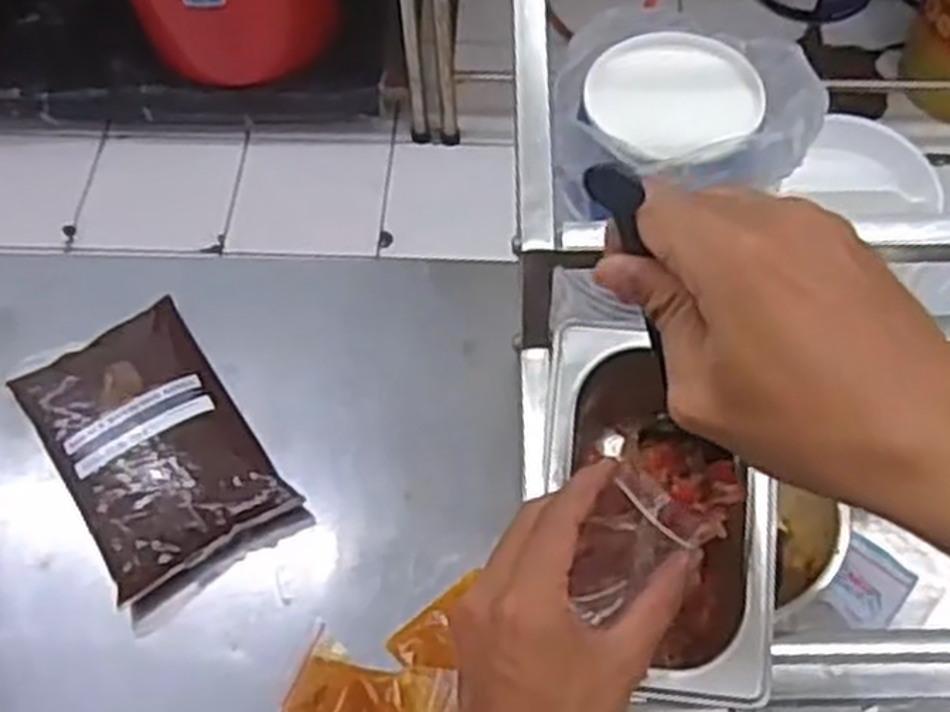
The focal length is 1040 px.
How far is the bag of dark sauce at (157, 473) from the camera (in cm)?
79.6
